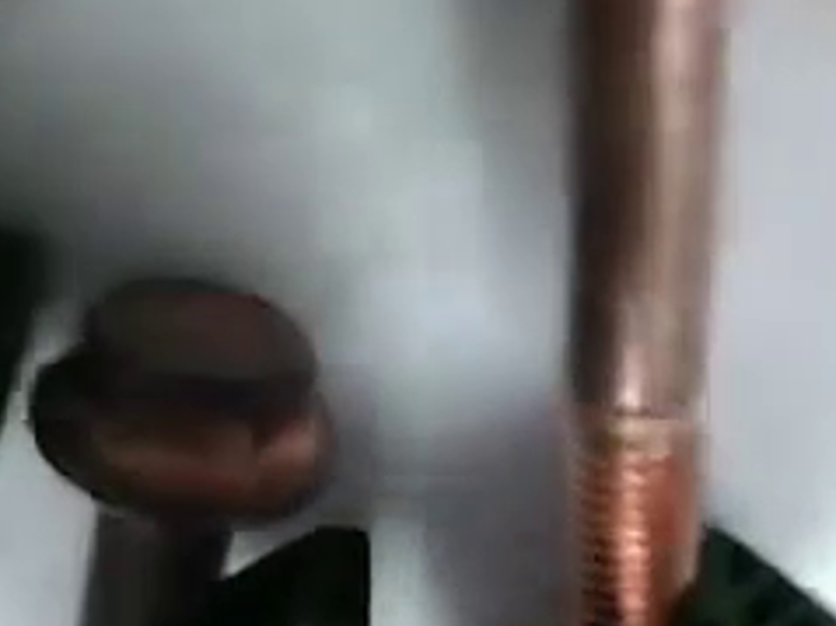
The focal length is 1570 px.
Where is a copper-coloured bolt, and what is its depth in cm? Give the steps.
Pixel: (183, 414)
Edges: (71, 479), (329, 432)
Apparent size = √((329 − 71)² + (479 − 432)²) = 262 px
Actual size ≈ 1.8 cm
Distance = focal length × actual size / apparent size = 1570 × 1.8 / 262 = 10.8 cm
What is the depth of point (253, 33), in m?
0.106
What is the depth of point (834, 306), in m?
0.114
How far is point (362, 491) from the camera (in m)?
0.124
